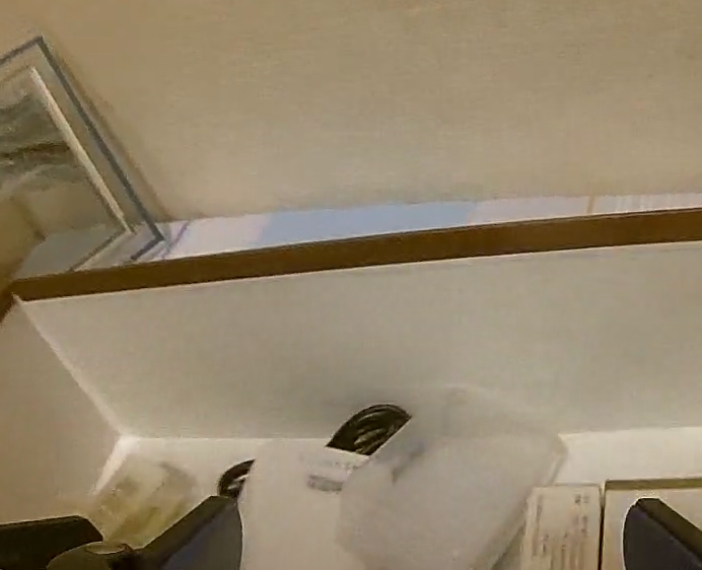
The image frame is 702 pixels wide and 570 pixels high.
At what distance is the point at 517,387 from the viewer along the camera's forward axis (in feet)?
0.976

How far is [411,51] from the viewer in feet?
1.378

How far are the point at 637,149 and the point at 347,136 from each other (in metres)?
0.178

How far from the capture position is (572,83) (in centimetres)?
40.1

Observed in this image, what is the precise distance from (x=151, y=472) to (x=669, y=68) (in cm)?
34.7

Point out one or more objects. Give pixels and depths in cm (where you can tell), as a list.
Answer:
- white power strip [314,561]: 25.8 cm
- clear plastic case [446,510]
- brown-rimmed white box [416,238]: 26.3 cm

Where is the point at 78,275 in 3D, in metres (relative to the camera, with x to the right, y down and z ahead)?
(-0.120, -0.005, 0.319)

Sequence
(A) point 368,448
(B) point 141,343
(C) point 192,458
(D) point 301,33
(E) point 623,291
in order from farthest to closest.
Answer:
(D) point 301,33 > (C) point 192,458 > (B) point 141,343 > (A) point 368,448 > (E) point 623,291

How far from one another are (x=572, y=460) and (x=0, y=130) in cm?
40.7

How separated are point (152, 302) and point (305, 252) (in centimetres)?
7.9

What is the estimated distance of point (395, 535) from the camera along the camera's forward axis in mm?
271

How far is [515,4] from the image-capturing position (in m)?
0.382

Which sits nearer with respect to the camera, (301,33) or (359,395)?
(359,395)

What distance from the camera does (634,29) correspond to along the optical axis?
36.8 cm

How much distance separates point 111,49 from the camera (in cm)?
47.8

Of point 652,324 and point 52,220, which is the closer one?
point 652,324

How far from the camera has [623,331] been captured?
0.870 feet

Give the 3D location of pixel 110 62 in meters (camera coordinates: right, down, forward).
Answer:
(-0.166, -0.152, 0.486)
